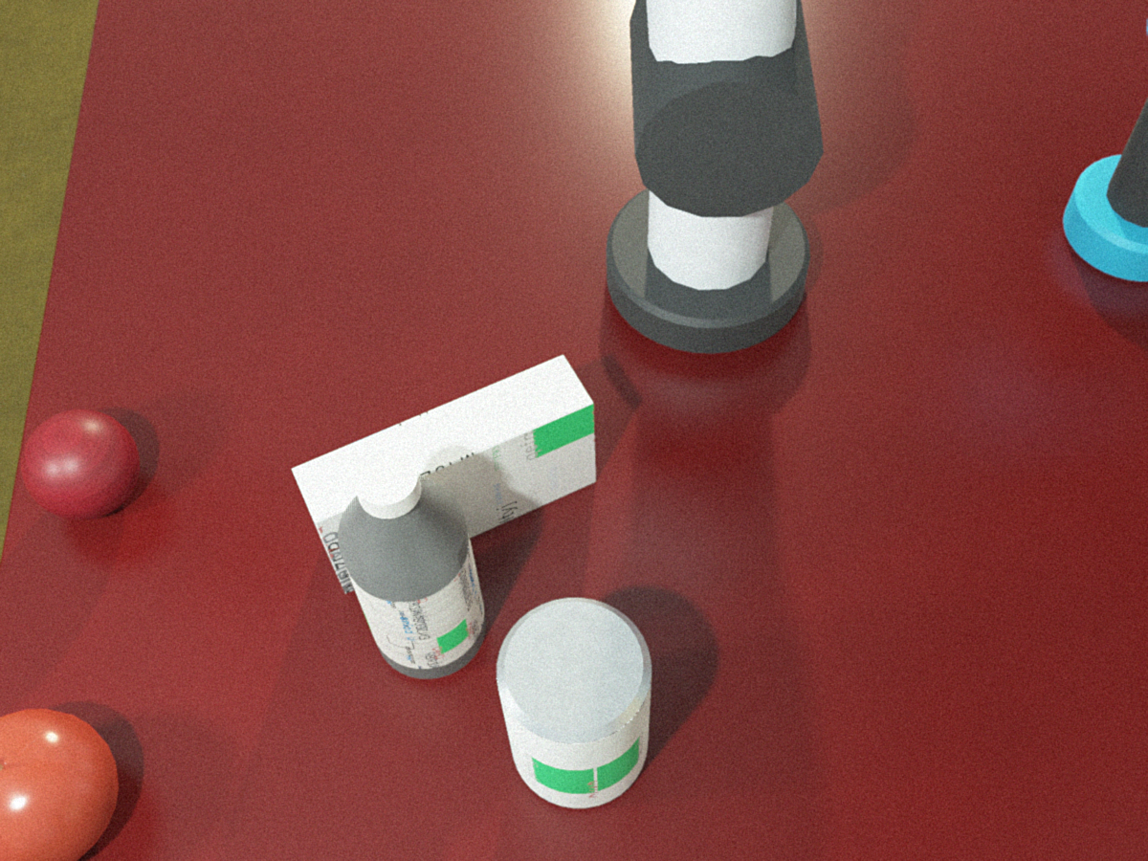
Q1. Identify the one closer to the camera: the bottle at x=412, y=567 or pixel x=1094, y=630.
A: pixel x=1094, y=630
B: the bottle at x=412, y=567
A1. B: the bottle at x=412, y=567

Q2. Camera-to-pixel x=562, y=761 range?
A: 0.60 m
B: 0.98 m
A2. A: 0.60 m

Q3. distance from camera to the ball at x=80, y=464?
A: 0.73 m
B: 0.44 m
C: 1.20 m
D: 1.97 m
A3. A: 0.73 m

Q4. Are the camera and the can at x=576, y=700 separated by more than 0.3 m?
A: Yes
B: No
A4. A: Yes

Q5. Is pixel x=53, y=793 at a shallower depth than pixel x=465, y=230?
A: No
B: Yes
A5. B: Yes

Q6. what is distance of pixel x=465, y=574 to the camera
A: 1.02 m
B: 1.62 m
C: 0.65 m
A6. C: 0.65 m

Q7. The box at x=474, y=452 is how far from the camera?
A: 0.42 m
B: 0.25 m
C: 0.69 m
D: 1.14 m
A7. C: 0.69 m

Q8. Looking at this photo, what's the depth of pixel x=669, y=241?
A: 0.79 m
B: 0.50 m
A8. A: 0.79 m

